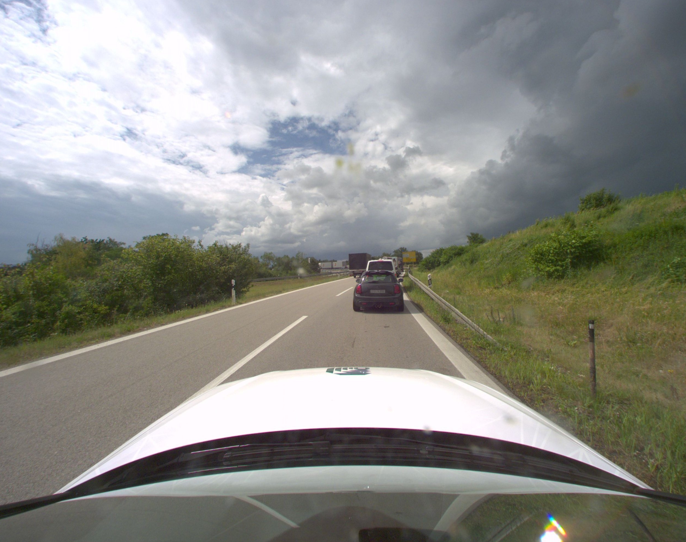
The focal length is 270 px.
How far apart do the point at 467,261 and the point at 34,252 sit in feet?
245

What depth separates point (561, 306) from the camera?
7.28 metres

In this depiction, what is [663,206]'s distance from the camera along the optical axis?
16311 mm

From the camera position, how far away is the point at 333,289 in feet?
60.8

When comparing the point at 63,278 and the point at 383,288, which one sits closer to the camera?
the point at 383,288

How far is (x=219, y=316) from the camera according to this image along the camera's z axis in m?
8.92

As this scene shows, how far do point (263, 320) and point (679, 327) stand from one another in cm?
893

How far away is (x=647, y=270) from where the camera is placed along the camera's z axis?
9660 mm

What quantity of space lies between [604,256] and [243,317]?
595 inches

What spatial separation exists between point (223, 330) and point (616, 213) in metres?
26.7

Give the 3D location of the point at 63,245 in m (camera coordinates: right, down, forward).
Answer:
(-49.95, -4.57, 47.69)

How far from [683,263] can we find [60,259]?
7301cm

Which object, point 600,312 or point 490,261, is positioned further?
point 490,261

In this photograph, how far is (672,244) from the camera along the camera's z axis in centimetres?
987

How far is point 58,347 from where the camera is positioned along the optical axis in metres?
5.51

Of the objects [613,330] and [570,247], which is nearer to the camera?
[613,330]

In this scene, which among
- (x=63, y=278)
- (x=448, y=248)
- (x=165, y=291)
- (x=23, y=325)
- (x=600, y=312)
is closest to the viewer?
(x=600, y=312)

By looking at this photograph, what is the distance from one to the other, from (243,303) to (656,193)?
92.2ft

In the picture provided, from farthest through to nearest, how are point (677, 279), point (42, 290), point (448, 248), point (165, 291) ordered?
1. point (448, 248)
2. point (165, 291)
3. point (42, 290)
4. point (677, 279)

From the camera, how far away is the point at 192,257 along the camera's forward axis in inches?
621

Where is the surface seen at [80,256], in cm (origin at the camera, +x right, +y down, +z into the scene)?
(-4813, -266, 4891)

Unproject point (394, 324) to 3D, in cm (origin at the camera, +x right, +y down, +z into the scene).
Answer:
(134, 138, 699)

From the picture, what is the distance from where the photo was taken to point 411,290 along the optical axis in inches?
597
